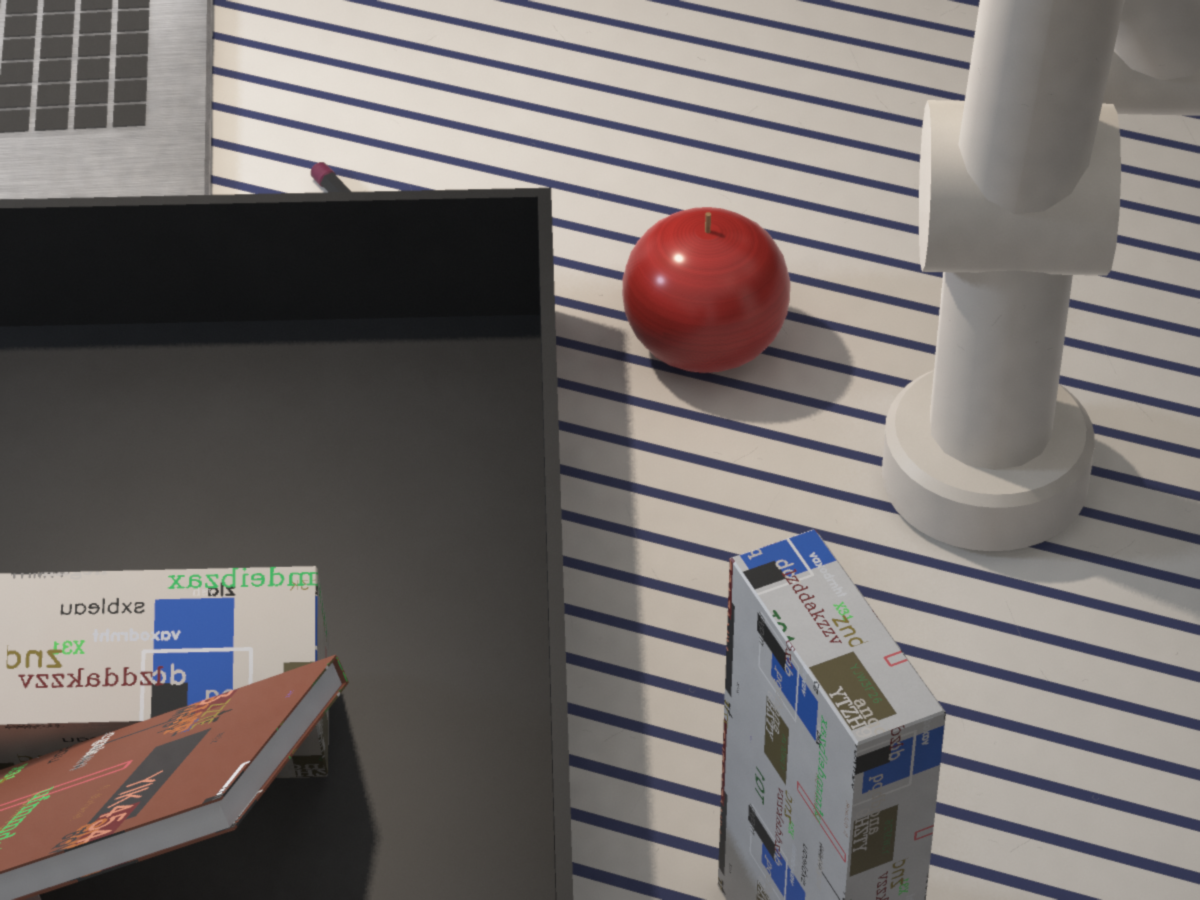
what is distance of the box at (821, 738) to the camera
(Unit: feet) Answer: ~3.8 ft
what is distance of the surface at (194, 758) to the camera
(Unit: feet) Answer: ~3.9 ft
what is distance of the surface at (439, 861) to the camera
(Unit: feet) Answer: ~4.4 ft
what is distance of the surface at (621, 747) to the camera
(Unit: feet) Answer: ~4.5 ft
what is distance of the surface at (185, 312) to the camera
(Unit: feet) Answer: ~5.1 ft
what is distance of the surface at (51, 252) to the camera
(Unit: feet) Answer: ~5.0 ft
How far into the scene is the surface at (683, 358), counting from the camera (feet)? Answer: ~4.9 ft
